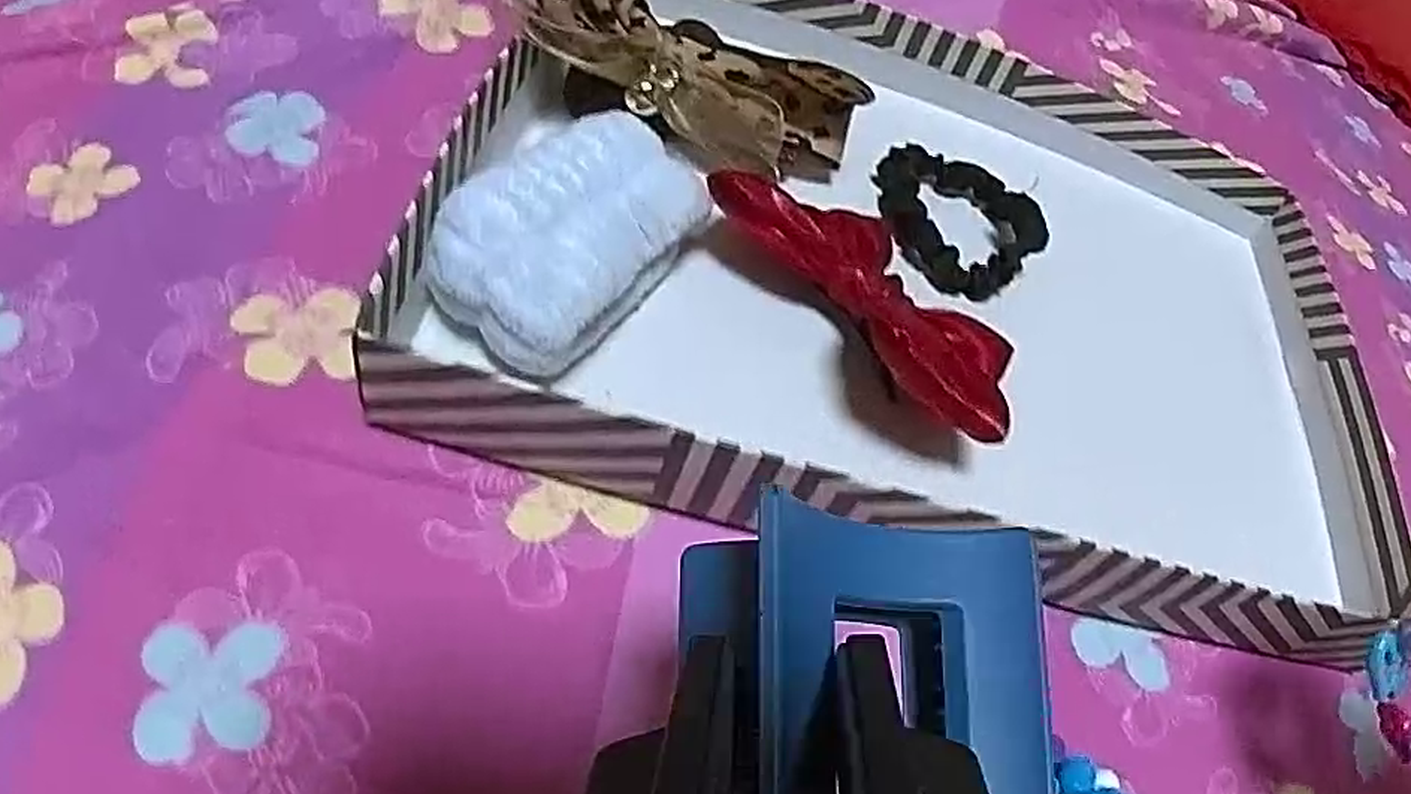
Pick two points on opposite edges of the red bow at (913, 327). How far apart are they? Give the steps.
Physical span ≈ 10.1 cm
Endpoints: (756, 175), (1009, 419)
Apparent span = √((1009 - 756)² + (419 - 175)²) = 351 px
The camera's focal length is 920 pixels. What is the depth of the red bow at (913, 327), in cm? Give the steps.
Depth = focal length · physical span / apparent span = 920 · 10.1 / 351 = 26.5 cm
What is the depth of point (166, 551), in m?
0.183
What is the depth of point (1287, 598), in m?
0.231
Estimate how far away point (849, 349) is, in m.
0.280
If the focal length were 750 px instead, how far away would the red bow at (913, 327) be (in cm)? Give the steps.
Depth = focal length · physical span / apparent span = 750 · 10.1 / 351 = 21.6 cm
